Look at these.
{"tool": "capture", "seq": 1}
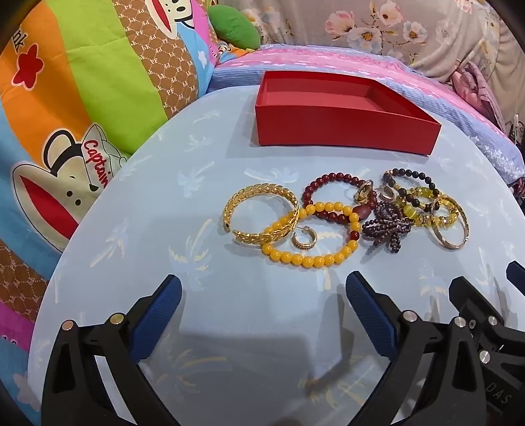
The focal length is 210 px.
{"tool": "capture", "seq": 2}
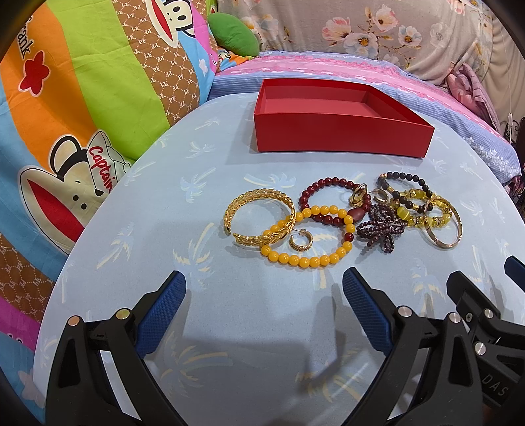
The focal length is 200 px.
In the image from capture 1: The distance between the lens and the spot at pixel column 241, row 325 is 4.3 inches.
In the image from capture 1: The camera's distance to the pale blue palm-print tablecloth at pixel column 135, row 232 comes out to 6.3 inches.
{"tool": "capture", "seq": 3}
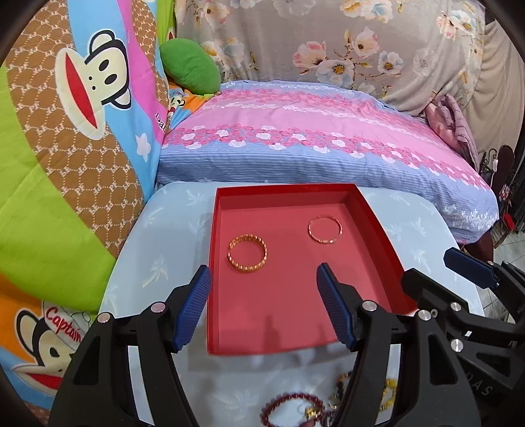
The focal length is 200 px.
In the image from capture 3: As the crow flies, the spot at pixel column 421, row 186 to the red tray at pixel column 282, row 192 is 15.8 inches.
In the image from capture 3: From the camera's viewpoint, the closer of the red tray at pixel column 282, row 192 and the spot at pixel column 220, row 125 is the red tray at pixel column 282, row 192.
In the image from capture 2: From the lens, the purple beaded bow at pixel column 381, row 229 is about 5.3 inches away.
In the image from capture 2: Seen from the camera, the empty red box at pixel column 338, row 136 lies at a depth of 8.4 inches.
